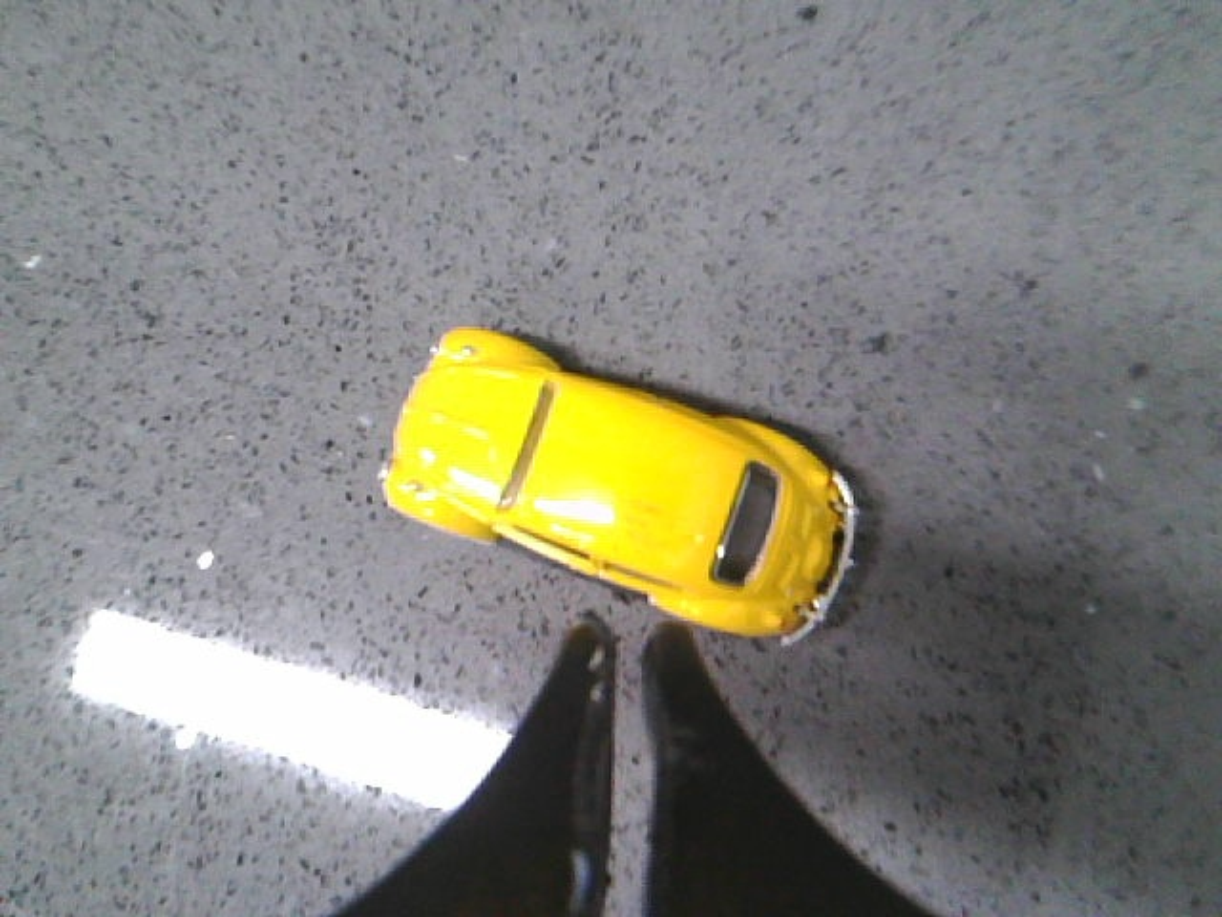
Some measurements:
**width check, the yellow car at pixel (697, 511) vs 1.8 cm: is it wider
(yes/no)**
Yes

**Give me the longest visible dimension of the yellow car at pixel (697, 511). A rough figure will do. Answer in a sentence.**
The true length of the yellow car at pixel (697, 511), not its pixel size, is 11 cm.

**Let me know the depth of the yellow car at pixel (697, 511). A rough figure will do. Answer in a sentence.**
The yellow car at pixel (697, 511) appears at a camera distance of 20 cm.

